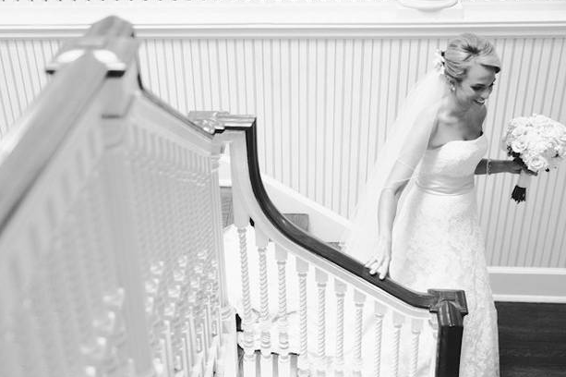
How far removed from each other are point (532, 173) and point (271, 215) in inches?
65.8

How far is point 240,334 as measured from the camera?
390 cm

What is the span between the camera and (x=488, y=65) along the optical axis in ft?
13.1

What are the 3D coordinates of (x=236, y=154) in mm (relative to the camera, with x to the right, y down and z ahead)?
(-184, -134, 3414)

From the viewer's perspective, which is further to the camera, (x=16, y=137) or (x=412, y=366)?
(x=412, y=366)

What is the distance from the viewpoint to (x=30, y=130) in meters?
1.44

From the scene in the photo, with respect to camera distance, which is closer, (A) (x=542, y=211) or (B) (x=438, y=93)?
(B) (x=438, y=93)

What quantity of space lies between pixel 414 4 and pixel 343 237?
1595mm

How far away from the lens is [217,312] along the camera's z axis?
334cm

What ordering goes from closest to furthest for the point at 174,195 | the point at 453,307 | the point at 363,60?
the point at 174,195 → the point at 453,307 → the point at 363,60

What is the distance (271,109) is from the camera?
601 centimetres

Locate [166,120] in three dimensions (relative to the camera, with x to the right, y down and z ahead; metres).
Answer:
(-0.32, -0.19, 2.35)

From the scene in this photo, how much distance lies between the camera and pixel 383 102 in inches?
233

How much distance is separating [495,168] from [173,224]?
8.35 feet

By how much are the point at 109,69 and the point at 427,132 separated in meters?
2.71

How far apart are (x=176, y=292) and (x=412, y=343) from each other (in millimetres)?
1653

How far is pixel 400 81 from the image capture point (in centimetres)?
583

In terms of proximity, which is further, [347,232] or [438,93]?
[347,232]

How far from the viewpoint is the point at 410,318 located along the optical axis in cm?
394

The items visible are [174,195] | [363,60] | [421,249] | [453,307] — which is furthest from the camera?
[363,60]

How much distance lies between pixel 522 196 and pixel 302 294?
160 cm

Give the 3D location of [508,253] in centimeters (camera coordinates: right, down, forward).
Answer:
(166, 48, 639)

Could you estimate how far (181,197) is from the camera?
8.80 feet
